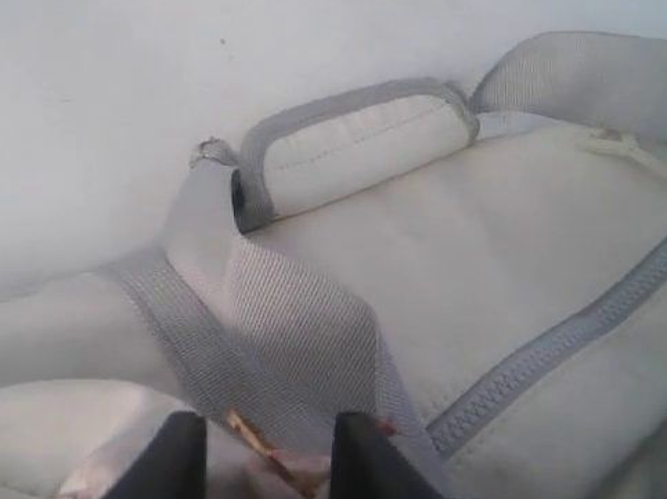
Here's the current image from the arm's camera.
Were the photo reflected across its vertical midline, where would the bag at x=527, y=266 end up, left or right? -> left
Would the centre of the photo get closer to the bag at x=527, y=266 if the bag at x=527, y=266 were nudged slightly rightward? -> no
